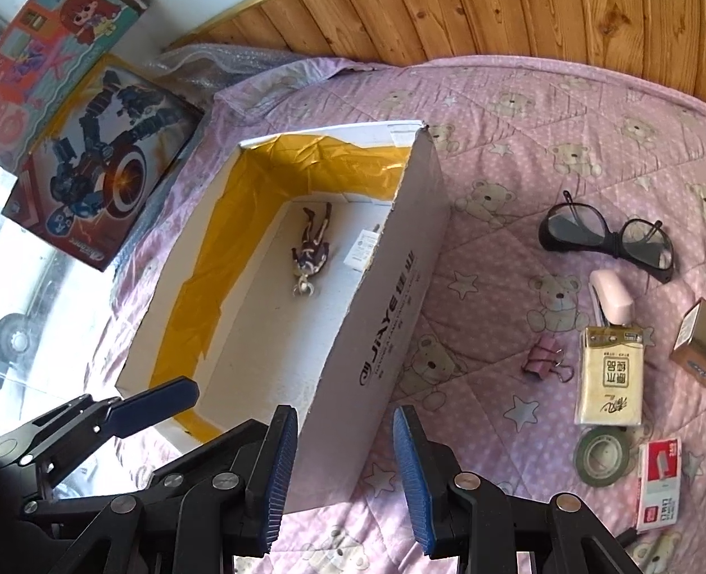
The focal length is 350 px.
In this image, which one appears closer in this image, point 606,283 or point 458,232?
point 606,283

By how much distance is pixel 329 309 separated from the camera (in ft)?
1.18

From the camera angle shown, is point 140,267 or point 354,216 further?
point 140,267

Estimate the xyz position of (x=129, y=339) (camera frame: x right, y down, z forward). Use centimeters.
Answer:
(-38.4, 8.1, 50.1)

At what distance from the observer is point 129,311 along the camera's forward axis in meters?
0.54

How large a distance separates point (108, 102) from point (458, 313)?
2.740ft

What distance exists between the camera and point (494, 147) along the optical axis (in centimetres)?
37.5

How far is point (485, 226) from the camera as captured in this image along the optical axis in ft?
1.09

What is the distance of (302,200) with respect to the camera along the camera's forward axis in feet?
1.47

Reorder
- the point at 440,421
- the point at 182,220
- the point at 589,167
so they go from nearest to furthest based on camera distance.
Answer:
1. the point at 440,421
2. the point at 589,167
3. the point at 182,220

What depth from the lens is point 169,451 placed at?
0.36 metres

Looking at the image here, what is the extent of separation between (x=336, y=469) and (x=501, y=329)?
179mm

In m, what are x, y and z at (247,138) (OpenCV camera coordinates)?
(-0.200, -0.295, 0.610)

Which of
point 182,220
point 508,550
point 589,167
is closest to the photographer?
point 508,550

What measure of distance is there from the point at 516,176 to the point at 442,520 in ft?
1.21

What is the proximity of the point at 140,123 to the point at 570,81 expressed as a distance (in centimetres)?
84.6

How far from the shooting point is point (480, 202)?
349mm

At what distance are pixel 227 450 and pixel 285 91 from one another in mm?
690

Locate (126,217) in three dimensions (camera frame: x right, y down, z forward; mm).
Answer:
(-512, -173, 661)

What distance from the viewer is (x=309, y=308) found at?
1.218ft

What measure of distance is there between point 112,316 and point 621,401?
0.77 meters

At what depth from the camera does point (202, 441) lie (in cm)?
24.9

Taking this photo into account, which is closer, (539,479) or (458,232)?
(539,479)
